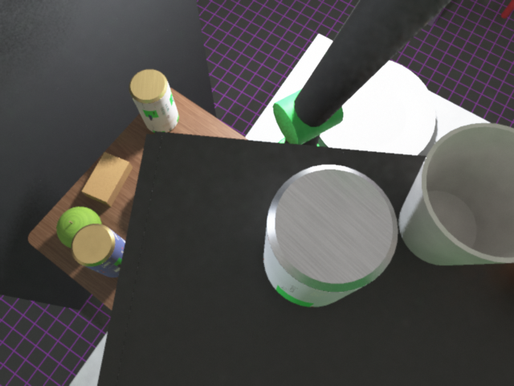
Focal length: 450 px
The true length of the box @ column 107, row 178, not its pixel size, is 8.5 centimetres.
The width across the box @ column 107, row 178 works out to 5.7 centimetres.
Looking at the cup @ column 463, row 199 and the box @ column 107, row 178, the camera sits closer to the cup.
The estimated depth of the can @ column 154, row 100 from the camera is 74.9 centimetres.
